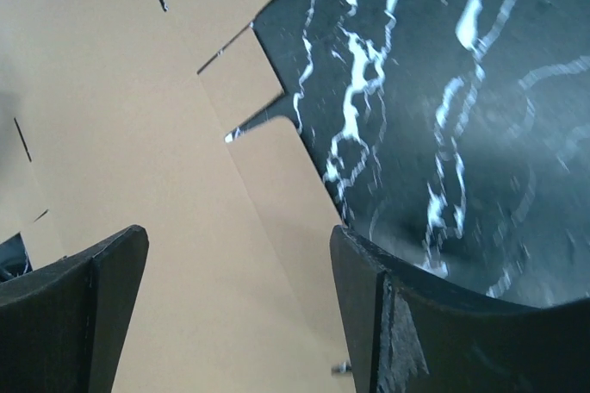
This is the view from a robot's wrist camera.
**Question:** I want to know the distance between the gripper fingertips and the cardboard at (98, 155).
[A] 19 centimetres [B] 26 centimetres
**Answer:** [B] 26 centimetres

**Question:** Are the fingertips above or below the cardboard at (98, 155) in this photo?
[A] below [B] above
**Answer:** [A] below

